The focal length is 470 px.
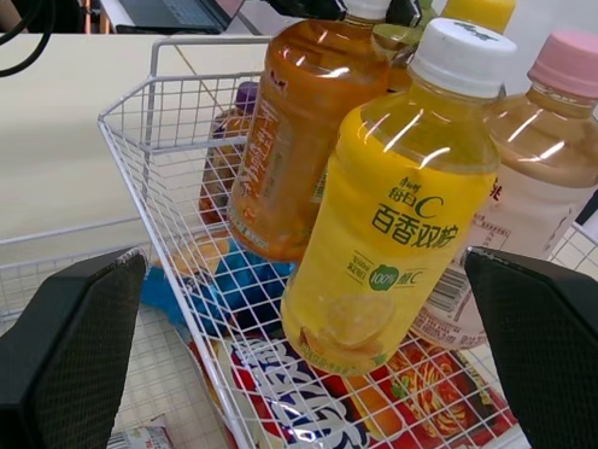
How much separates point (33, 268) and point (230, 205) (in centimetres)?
22.0

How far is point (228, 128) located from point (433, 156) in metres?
0.263

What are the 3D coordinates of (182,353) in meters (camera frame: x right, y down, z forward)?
(-0.091, 0.100, 0.364)

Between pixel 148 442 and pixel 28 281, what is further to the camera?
pixel 28 281

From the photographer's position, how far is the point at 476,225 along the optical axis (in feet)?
0.683

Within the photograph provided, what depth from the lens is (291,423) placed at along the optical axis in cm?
26.9

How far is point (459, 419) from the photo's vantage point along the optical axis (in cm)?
26.6

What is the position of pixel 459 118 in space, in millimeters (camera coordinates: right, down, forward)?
(53, -35, 159)

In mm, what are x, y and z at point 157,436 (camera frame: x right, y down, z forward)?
(-86, 128, 282)

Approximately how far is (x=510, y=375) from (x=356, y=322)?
0.116m

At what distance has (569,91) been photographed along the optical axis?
0.180 meters

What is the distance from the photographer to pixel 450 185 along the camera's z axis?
155mm

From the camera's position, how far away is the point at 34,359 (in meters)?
0.058

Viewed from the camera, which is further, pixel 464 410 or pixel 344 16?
pixel 464 410

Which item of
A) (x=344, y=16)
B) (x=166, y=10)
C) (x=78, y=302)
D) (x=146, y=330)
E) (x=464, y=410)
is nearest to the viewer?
(x=78, y=302)

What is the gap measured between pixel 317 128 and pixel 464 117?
6.9 cm

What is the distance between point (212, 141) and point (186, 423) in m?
0.199

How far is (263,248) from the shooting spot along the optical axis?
0.845ft

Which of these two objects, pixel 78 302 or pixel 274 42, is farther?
pixel 274 42

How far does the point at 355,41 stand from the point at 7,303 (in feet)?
1.068

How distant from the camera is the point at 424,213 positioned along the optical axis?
0.159 metres

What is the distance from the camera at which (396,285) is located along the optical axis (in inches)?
7.13

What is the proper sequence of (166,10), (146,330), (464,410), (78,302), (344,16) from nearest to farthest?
(78,302), (344,16), (464,410), (146,330), (166,10)
